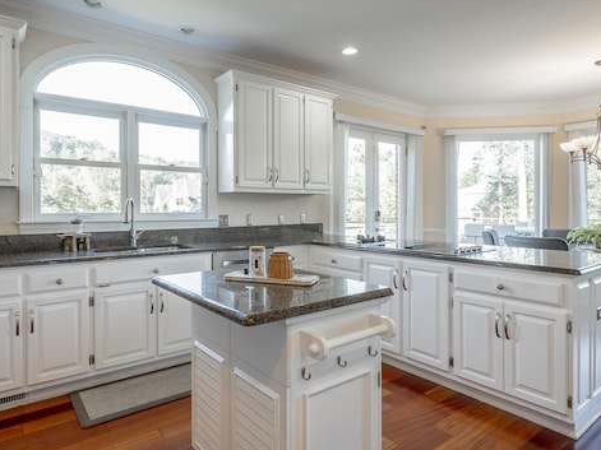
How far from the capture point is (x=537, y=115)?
18.8 ft

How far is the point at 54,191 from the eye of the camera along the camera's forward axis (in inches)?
121

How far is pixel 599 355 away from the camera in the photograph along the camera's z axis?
246 centimetres

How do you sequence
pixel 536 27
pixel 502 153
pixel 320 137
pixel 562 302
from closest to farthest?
pixel 562 302 < pixel 536 27 < pixel 320 137 < pixel 502 153

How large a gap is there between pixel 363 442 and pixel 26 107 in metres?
3.05

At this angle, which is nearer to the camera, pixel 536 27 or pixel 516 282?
pixel 516 282

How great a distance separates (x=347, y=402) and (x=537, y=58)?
3.98 m

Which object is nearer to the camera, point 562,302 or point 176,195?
point 562,302

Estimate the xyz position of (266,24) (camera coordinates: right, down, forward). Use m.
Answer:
(-0.27, -1.56, 3.22)

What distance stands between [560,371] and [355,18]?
8.78ft

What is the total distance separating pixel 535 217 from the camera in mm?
5810

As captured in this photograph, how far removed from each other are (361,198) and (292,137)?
148 centimetres

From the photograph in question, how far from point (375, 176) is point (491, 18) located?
2.35 meters

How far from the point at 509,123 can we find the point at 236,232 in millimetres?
4142

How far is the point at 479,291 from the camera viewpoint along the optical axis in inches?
103

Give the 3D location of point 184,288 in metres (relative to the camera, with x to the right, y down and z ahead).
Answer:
(-0.48, 0.26, 1.69)

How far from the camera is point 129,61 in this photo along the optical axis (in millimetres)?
3395

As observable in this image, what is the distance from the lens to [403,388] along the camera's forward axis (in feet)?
9.46

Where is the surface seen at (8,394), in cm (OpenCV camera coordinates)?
(-176, 102, 242)

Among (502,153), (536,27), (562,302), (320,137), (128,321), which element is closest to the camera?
(562,302)

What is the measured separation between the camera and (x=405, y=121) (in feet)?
18.5

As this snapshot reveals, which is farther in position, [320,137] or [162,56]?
[320,137]

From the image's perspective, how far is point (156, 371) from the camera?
305cm
